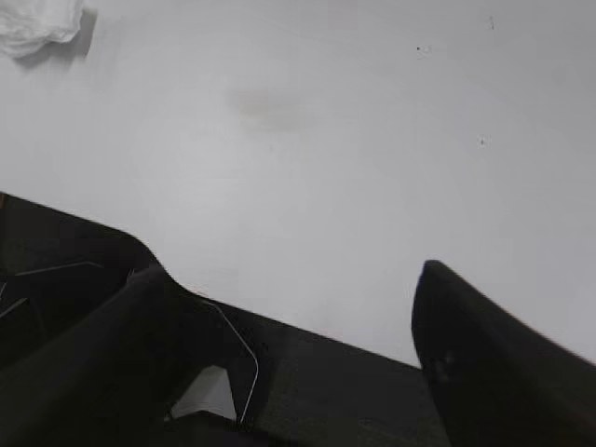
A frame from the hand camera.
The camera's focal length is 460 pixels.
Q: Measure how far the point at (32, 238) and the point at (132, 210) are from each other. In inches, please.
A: About 36.0 inches
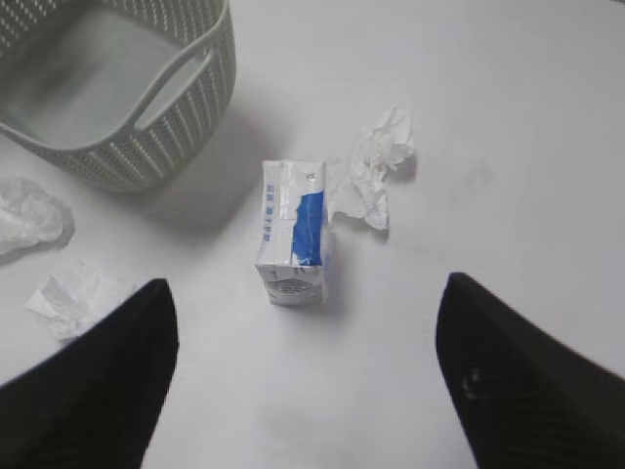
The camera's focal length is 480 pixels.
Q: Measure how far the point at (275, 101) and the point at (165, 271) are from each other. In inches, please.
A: About 6.4 inches
